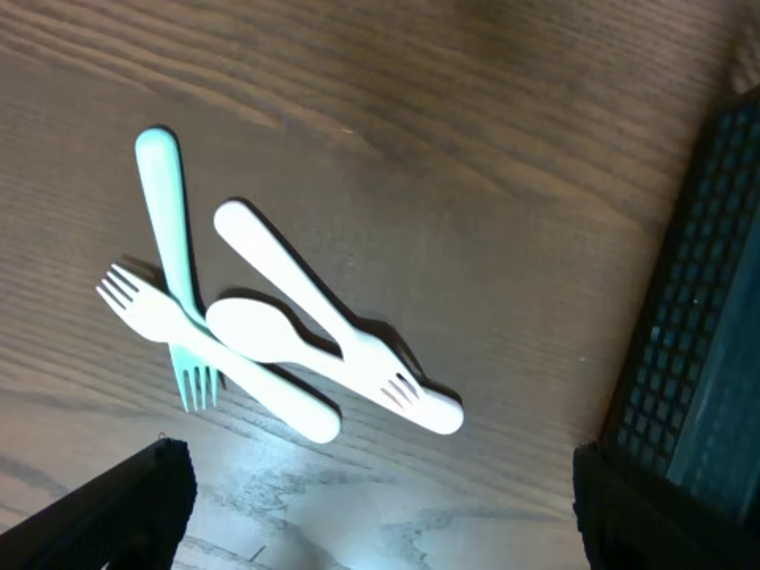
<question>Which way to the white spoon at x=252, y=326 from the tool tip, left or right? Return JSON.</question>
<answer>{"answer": "left"}</answer>
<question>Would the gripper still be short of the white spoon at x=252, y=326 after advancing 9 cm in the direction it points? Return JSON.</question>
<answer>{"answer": true}</answer>
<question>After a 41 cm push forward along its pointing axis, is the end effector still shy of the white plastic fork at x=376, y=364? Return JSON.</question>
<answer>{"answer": false}</answer>
